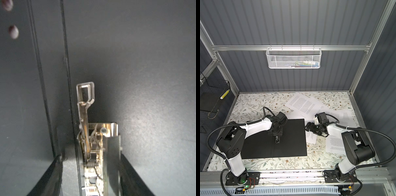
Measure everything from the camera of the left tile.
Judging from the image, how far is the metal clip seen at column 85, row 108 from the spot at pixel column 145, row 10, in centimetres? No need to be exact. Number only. 7
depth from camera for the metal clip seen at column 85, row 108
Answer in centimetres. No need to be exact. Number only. 8
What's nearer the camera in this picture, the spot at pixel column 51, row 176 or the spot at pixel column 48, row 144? spot at pixel column 51, row 176
